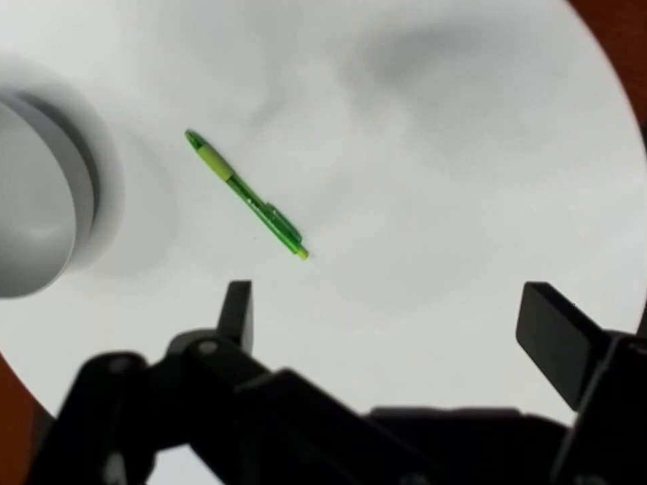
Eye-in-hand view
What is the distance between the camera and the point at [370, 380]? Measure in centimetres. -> 45.8 centimetres.
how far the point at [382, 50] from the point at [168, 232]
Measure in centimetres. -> 22.9 centimetres.
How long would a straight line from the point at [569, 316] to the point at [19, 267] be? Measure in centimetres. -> 43.8 centimetres.
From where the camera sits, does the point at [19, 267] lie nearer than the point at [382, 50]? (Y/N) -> N.
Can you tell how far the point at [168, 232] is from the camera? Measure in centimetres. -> 42.5 centimetres.
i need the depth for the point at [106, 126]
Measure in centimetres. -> 39.5 centimetres.
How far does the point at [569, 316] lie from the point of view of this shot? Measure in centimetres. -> 13.7 centimetres.
